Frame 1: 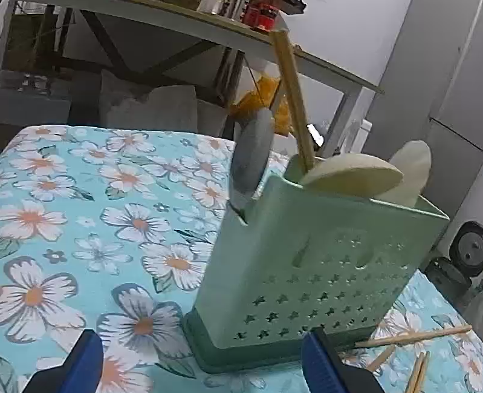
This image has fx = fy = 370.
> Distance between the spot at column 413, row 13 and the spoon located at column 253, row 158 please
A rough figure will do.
2488 mm
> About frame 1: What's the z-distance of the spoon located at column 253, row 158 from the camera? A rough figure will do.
212 mm
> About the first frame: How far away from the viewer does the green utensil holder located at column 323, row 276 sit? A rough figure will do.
234 mm
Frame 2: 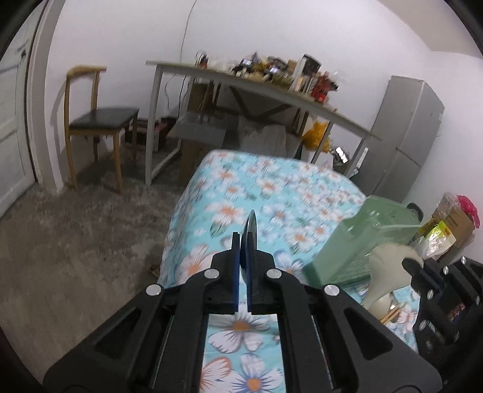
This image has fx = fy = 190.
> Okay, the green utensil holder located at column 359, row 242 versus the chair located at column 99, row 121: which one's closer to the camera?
The green utensil holder
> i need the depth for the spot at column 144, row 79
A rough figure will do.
1287 mm
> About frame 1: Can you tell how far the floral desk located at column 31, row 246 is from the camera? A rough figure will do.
256 mm
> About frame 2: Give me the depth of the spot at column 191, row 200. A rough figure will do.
351 mm
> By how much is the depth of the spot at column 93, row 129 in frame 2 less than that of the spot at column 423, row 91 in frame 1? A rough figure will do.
1295 mm
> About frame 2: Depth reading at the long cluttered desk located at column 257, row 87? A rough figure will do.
719 mm
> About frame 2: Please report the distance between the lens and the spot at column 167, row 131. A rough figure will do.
1481 mm
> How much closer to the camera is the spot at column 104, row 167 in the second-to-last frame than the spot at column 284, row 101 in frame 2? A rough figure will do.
316 mm
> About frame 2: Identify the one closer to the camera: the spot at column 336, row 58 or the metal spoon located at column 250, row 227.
The metal spoon located at column 250, row 227
